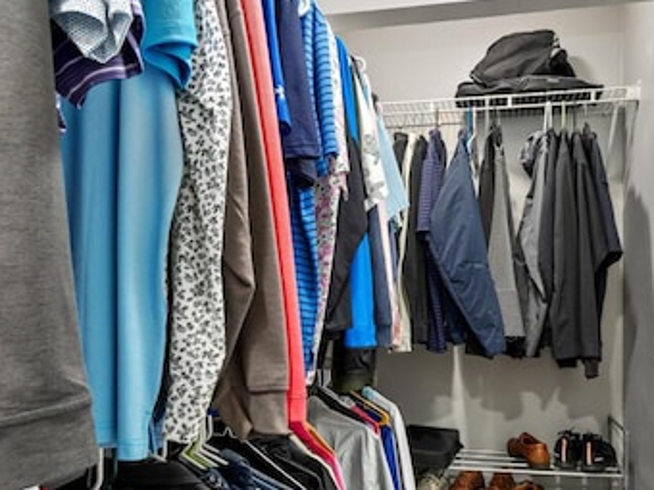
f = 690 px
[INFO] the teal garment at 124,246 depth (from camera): 0.859 m
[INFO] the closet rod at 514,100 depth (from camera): 2.658 m
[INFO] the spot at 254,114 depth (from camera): 0.969 m
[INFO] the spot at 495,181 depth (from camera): 2.525 m
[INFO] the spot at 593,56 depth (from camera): 2.946 m
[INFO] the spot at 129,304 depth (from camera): 0.858 m
